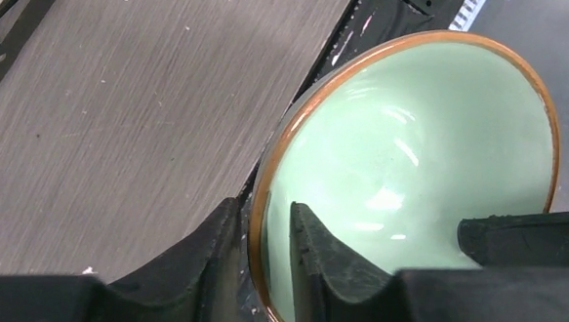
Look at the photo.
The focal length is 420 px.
What is the distance between the camera and the spot at pixel (480, 171) (centimeters)?
17.6 cm.
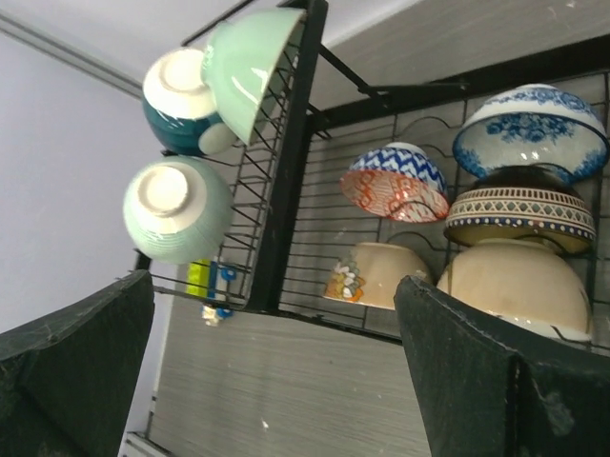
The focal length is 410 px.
What is the distance between the camera and the spot at pixel (195, 125) (centimeters)?
38.5 cm.
